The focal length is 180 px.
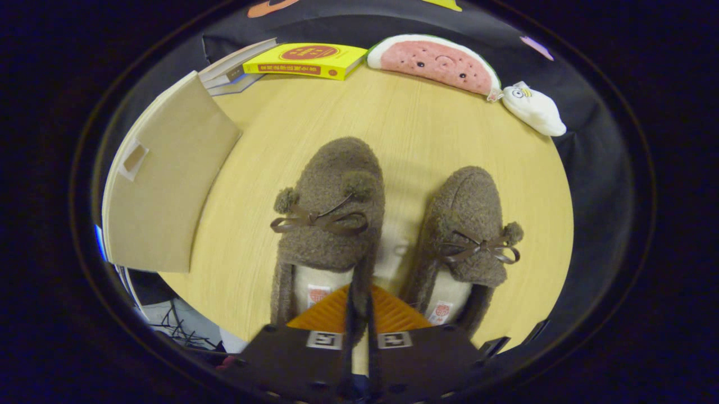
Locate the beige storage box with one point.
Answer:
(168, 185)

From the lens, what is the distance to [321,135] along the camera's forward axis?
0.22 metres

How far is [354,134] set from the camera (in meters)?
0.23

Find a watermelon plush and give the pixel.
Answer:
(435,63)

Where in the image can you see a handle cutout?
(133, 159)

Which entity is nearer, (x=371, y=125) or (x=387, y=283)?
(x=387, y=283)

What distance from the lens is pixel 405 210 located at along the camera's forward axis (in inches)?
7.59

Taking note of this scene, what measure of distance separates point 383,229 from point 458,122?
0.25m

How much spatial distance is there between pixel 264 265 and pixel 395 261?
139 millimetres

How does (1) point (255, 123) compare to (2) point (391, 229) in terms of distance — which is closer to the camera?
(2) point (391, 229)

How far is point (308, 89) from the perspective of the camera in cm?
26.4

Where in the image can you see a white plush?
(534, 109)

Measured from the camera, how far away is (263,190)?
0.19 m

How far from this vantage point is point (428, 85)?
0.29 meters

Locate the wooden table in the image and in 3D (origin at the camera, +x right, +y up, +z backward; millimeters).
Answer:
(404, 123), at (59, 139, -241)

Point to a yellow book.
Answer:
(306, 59)

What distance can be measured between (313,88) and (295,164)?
208 mm

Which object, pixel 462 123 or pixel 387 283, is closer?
pixel 387 283

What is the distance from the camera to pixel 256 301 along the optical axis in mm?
148

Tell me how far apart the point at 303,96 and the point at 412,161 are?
240 mm

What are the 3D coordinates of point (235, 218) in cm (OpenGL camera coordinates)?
(-15.8, -1.9, -17.9)

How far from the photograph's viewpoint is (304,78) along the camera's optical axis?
280 millimetres

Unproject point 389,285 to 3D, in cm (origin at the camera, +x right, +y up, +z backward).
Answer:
(2.5, -9.3, -16.3)
